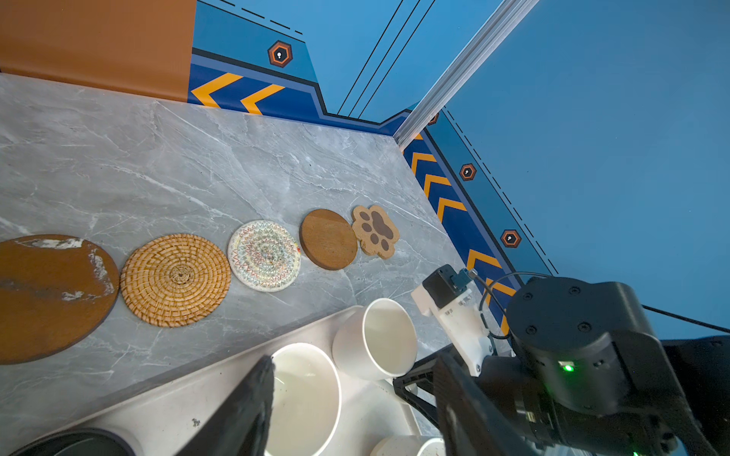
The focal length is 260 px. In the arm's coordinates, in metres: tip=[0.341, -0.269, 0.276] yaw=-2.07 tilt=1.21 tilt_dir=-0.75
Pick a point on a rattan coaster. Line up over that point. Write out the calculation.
Rattan coaster: at (176, 273)
Where the gripper would land: (216, 416)
Gap right in the image ≈ -0.085 m
Gap up in the image ≈ 0.128 m
Image right, in the arm's axes = (cos(yaw), sin(yaw)) = (cos(-2.07), sin(-2.07)) = (-0.479, -0.878)
Image up, in the arm's axes = (-sin(yaw), cos(yaw)) = (0.878, -0.479)
Move = gap right × image right + gap up × image up = -0.085 × (-0.479, -0.878) + 0.128 × (0.878, -0.479) = (0.153, 0.013) m
Goal = tip + move = (0.341, -0.269) + (0.153, 0.013) = (0.494, -0.256) m
Length of the move = √(0.153² + 0.013²) = 0.154 m
Lined up before moving (within 0.02 m)? 0.154 ≥ 0.02, so no
